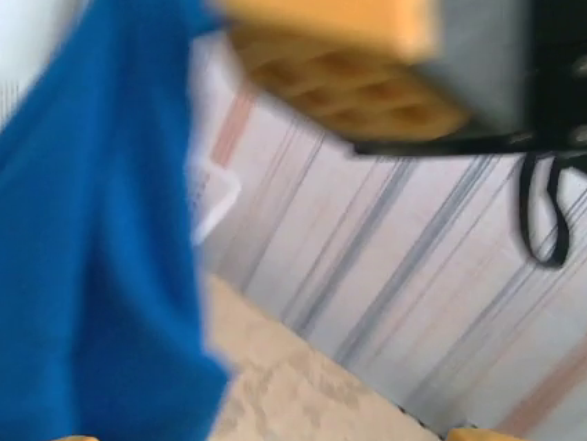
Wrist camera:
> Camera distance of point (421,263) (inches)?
about 27.1 inches
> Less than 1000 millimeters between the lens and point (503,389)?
yes
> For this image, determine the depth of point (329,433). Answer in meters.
about 0.577 meters
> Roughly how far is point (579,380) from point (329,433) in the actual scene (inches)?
about 12.3 inches
